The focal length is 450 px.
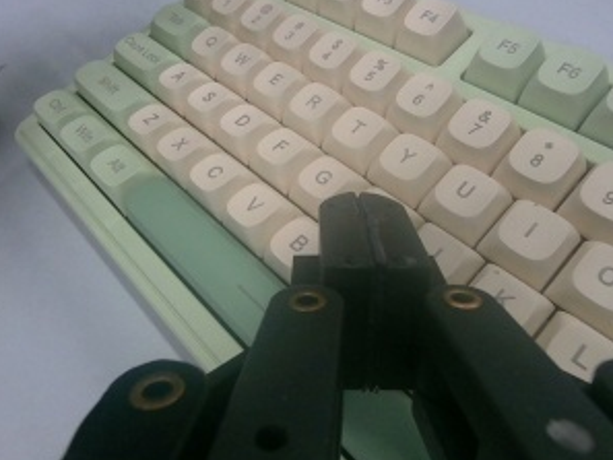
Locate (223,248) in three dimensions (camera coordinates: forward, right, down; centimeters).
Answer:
(12.0, -2.2, 0.5)

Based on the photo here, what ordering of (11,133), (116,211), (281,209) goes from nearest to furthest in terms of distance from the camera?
1. (281,209)
2. (116,211)
3. (11,133)

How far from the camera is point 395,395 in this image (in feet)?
0.27

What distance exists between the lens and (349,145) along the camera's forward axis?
12.5cm

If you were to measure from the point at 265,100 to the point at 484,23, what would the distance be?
2.92 inches

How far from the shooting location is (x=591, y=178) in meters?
0.10

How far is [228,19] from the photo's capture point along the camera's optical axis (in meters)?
0.17

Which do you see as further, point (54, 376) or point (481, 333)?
point (54, 376)

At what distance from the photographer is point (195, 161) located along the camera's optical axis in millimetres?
136

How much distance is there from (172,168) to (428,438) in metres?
0.10

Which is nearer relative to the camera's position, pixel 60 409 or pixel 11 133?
pixel 60 409

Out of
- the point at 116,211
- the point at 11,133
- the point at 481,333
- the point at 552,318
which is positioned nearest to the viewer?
the point at 481,333

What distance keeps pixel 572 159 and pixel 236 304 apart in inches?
3.42

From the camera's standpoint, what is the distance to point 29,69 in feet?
0.76

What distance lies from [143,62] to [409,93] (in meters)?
0.10

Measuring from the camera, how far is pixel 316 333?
0.216 feet

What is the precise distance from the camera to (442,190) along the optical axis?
4.34 inches

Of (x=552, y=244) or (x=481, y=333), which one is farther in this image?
(x=552, y=244)

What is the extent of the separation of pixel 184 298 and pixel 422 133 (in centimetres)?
7.9

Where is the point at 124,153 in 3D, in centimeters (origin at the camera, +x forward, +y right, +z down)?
(14.5, -5.8, -2.4)

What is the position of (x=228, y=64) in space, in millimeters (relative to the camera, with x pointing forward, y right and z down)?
(156, -27, -57)

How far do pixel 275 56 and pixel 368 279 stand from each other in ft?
0.35

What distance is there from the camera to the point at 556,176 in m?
0.10
